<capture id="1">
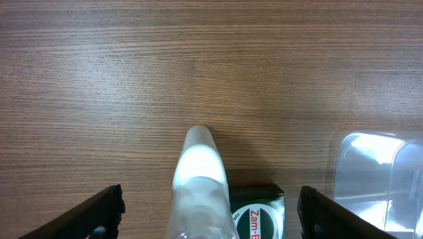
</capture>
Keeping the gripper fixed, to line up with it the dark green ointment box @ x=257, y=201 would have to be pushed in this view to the left.
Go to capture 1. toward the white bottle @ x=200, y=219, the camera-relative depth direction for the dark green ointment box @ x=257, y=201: closer
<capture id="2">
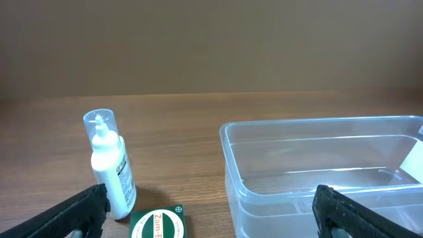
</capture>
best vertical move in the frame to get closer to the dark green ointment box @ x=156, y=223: down
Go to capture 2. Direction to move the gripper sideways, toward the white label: left.
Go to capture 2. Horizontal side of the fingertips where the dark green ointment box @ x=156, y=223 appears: left
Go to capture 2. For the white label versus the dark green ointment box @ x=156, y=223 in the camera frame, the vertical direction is up.
